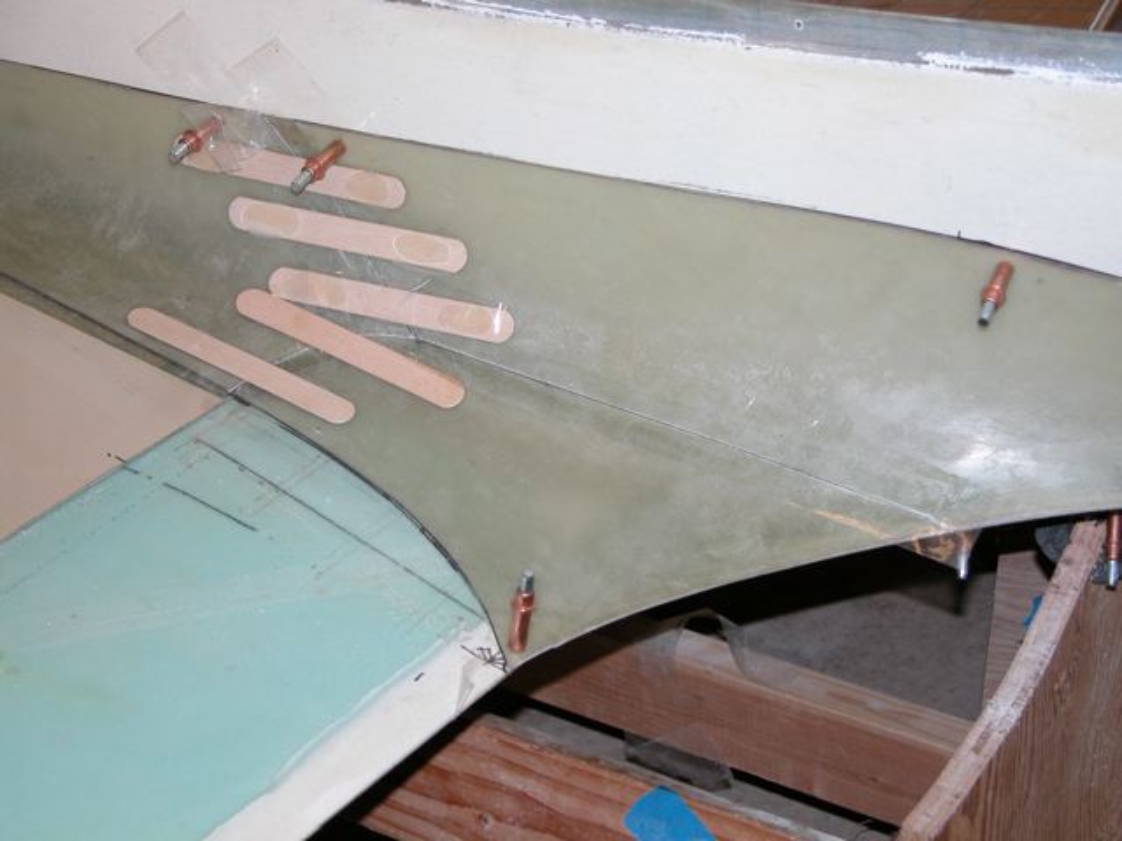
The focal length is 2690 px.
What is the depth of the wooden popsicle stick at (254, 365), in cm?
143.2
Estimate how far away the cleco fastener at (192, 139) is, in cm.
145.1
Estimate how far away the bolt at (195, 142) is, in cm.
145.1
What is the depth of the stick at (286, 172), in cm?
145.4
